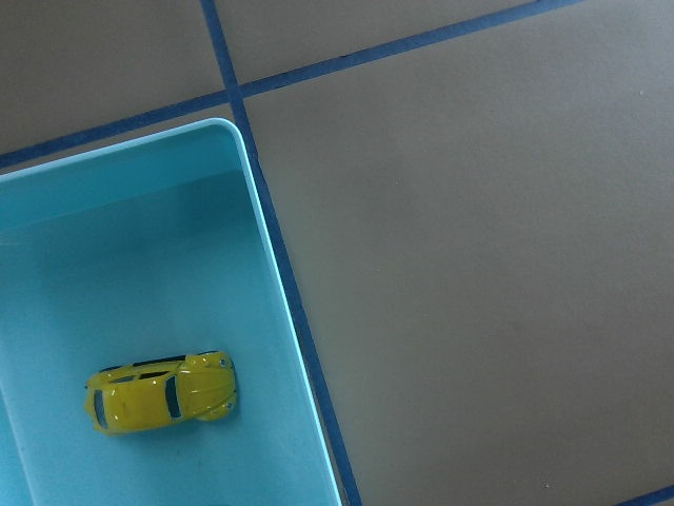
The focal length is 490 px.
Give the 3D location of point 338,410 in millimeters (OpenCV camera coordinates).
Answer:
(0, 124, 378)

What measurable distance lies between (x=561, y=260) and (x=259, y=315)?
24.1cm

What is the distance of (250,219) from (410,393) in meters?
0.18

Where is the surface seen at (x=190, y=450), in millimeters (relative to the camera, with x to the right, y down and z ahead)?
(-114, 153, 373)

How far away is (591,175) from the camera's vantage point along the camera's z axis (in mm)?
386

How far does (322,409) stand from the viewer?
1.238 ft

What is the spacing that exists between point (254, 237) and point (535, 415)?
0.855 ft

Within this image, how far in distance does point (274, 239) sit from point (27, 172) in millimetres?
167

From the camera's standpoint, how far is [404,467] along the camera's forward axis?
0.38 metres

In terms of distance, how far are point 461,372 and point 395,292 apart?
0.08 m

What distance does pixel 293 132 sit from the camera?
0.38 meters

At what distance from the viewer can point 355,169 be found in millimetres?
379

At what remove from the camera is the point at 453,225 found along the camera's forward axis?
0.38m

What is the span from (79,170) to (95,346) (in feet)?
0.50

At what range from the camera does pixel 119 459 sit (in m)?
0.37

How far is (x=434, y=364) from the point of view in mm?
381

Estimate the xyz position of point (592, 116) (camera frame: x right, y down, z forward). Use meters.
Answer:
(0.202, -0.107, 0.386)

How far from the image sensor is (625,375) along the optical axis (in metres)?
0.39
